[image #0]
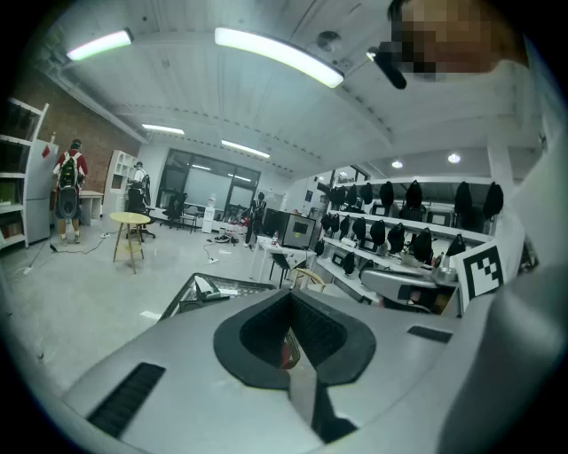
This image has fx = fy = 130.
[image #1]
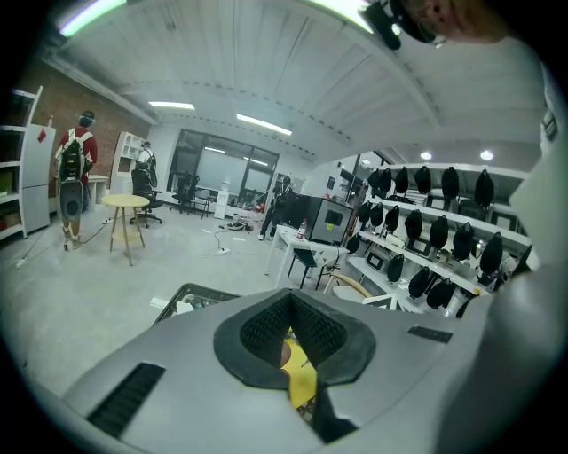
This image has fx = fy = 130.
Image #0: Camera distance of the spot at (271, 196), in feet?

14.5 ft

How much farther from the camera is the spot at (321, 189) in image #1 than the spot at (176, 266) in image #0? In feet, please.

10.0 ft

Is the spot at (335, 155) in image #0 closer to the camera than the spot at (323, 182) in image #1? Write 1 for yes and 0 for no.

1

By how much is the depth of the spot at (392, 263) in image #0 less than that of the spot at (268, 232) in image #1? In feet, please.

7.5 ft

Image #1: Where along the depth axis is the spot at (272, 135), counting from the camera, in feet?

11.9 ft

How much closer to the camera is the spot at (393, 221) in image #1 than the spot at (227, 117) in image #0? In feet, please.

3.7 ft

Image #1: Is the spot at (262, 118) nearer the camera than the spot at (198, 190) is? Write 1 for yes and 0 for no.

1

